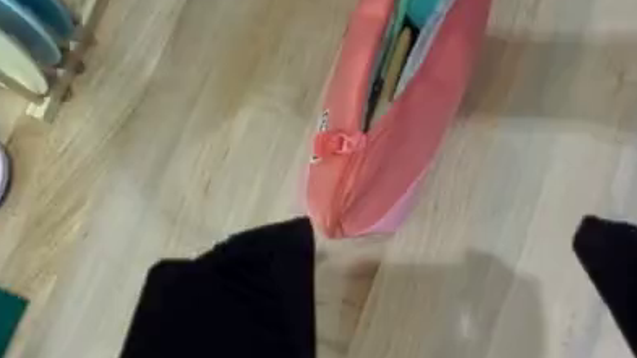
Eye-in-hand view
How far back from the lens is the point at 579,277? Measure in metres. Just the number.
0.421

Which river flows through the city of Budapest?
The Danube flows through Budapest.

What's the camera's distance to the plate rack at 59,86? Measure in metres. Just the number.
0.478

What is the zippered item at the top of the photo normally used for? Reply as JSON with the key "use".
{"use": "holding pens, pencils and other small stationery"}

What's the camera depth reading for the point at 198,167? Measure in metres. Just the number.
0.464

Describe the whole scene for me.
A coral-pink zippered pouch lies open on a light wooden surface, with a few items visible inside. At the upper left, some round, plate-like items stand in a wooden rack, and parts of other objects show along the left edge. The black fingers of a gripper reach in from the bottom and right of the view.

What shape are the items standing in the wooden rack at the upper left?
They look round and flat, like discs.

